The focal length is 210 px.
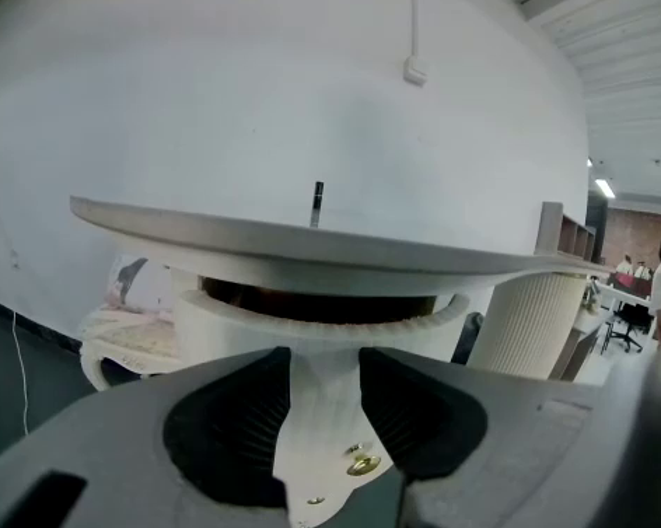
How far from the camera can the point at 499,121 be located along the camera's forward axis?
711 mm

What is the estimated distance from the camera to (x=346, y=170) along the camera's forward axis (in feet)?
2.080

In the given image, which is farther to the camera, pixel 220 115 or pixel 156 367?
pixel 220 115

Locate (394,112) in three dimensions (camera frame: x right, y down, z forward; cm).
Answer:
(22.4, -52.2, 61.5)

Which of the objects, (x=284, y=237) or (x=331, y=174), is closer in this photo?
(x=284, y=237)

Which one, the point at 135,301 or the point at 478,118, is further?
the point at 478,118

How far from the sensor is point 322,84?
1.783ft

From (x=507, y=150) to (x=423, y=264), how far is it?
3.894 feet

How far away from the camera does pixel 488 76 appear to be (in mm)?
644

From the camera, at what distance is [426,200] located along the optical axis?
2.371ft

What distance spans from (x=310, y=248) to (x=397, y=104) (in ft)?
2.666

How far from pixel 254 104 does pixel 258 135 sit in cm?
10.3

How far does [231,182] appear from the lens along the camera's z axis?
56.9 centimetres

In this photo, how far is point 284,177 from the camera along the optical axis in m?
0.600

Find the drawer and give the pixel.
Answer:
[301,334]

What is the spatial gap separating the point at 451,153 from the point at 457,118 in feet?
0.529

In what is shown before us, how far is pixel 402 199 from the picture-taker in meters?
0.700

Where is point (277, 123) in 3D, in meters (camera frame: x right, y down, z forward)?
(-0.159, -0.423, 0.552)
